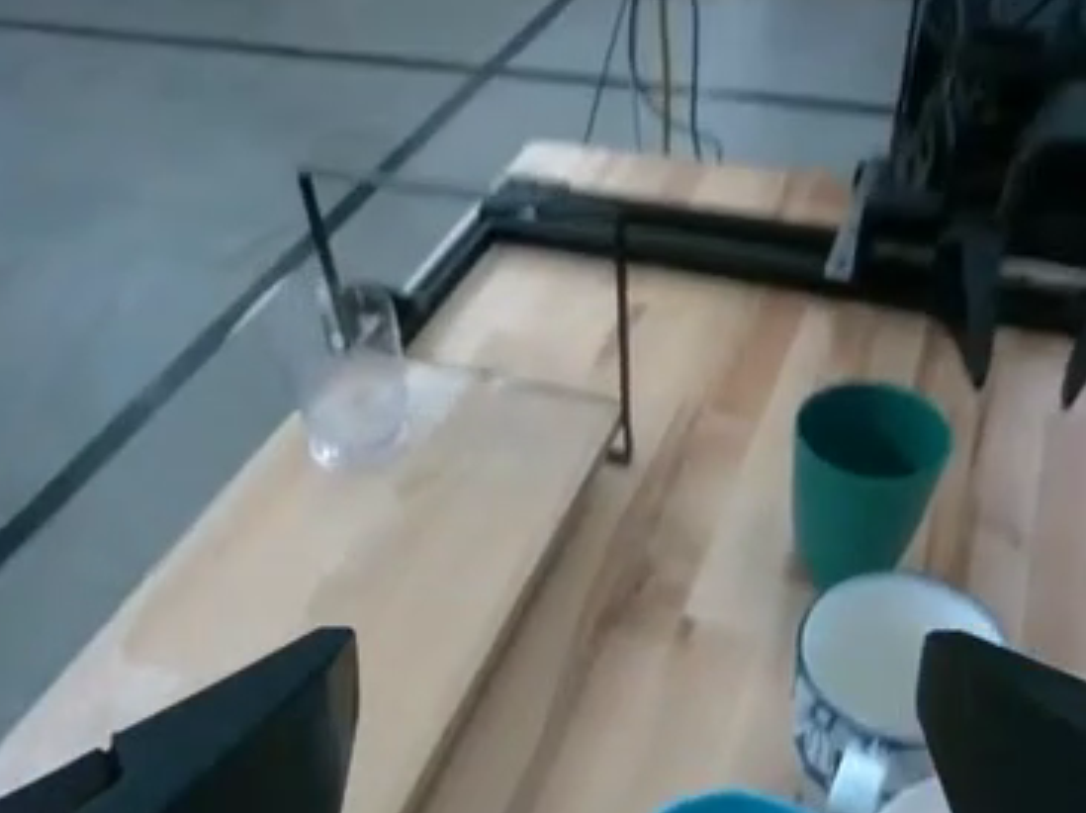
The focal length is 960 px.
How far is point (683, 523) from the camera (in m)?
0.587
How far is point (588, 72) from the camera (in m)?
3.092
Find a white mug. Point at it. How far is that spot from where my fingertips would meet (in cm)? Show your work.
Where the fingertips would meet: pixel (643, 669), depth ≈ 11.0 cm
White mug: pixel (879, 612), depth ≈ 41.3 cm
Ahead = object depth - fingertip depth = 41.3 - 11.0 = 30.3 cm
Right of the fingertips ≈ 13.0 cm
Down from the fingertips ≈ 2.9 cm
Straight-line distance = sqrt(ahead^2 + right^2 + down^2) = sqrt(30.3^2 + 13.0^2 + 2.9^2) = 33.1 cm
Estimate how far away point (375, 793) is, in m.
0.428
